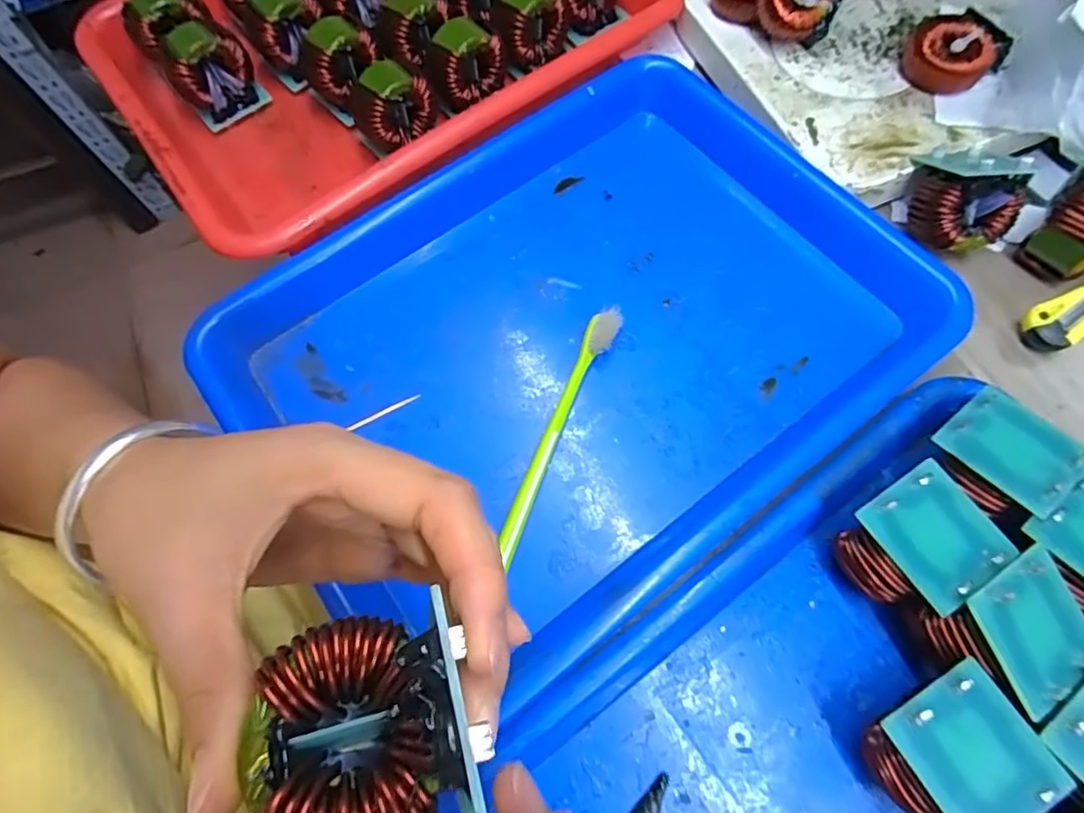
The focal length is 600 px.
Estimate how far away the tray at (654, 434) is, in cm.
32.0
